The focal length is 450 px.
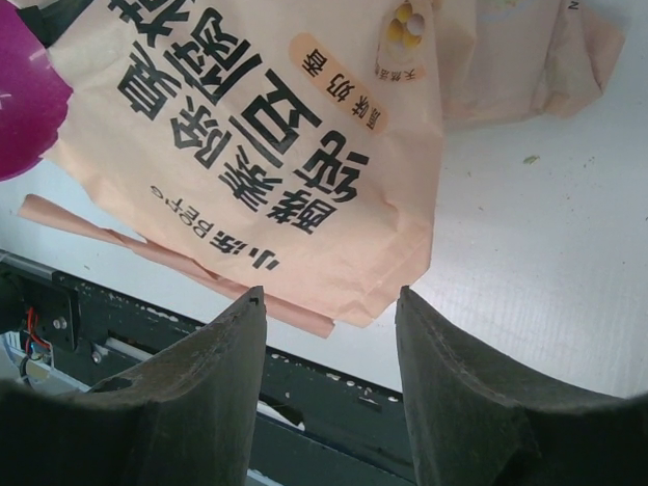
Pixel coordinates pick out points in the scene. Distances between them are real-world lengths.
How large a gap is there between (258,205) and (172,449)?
0.13m

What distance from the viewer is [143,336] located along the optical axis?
0.44 m

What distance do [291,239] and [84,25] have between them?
0.365 ft

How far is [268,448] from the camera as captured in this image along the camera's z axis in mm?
384

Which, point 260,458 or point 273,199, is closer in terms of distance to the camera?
point 273,199

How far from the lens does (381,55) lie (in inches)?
6.07

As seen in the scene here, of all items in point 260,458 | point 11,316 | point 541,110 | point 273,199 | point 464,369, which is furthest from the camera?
point 11,316

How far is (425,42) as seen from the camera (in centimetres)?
15.5

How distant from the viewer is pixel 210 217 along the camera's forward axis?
192 millimetres

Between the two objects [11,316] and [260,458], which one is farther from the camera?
[11,316]

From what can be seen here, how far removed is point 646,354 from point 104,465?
0.914 ft

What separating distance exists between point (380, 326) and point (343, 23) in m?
0.21

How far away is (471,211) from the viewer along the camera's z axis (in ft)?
0.88

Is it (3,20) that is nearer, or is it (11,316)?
(3,20)

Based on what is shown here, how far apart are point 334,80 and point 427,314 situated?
89mm

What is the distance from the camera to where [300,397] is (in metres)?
0.36

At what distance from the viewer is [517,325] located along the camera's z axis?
10.59 inches

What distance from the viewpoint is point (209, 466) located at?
0.08m

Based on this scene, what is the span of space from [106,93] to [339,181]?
9.8 cm

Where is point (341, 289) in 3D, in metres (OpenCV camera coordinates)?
(0.008, 0.020, 0.199)

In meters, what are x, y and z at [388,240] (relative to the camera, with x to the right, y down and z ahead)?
(0.027, -0.001, 0.186)

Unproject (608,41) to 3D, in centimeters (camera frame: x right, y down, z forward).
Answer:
(14.3, -10.1, 21.9)

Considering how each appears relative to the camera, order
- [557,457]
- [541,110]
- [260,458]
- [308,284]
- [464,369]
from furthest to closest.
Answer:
1. [260,458]
2. [541,110]
3. [308,284]
4. [464,369]
5. [557,457]
